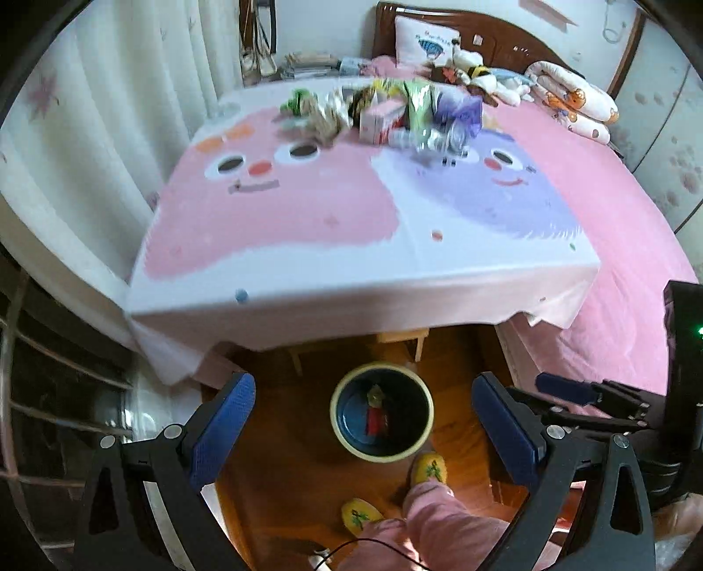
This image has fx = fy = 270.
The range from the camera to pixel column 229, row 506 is 60.3 centimetres.
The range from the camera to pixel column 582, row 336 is 40.9 centimetres.
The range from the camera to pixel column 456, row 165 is 36.5 centimetres.
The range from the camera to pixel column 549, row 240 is 31.1 centimetres.
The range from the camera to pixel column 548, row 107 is 110.7 centimetres.
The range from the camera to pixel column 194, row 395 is 64.9 centimetres.
